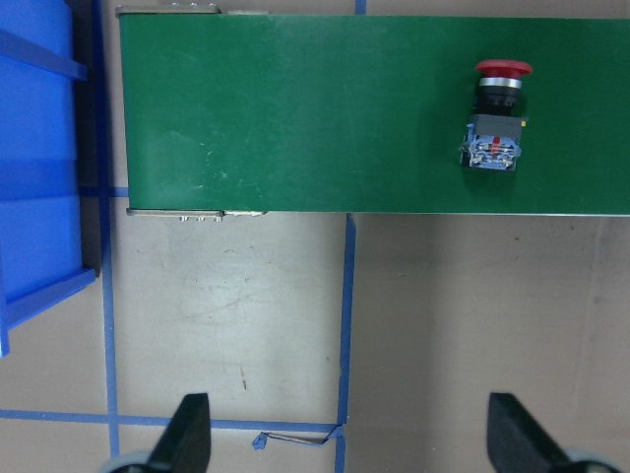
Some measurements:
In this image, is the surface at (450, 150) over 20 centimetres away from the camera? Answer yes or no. yes
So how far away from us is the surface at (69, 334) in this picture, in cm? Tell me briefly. Its depth is about 47 centimetres.
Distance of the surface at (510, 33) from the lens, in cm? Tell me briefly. It's 35 centimetres away.
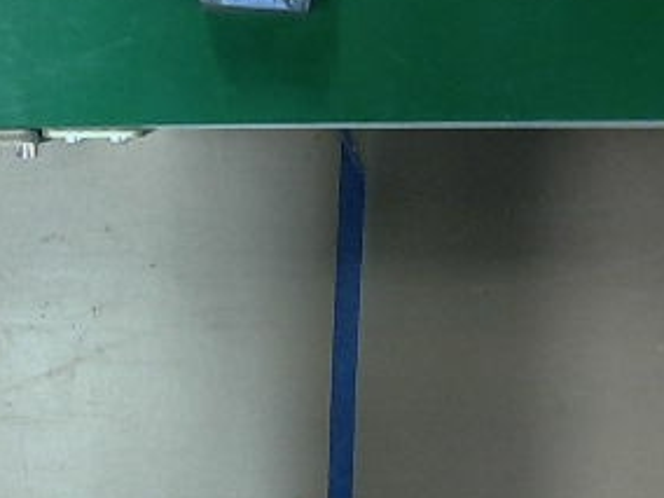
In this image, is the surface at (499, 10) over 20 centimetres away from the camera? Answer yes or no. yes
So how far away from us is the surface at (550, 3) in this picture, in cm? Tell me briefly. Its depth is about 36 centimetres.
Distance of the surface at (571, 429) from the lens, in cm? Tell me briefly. It's 45 centimetres away.
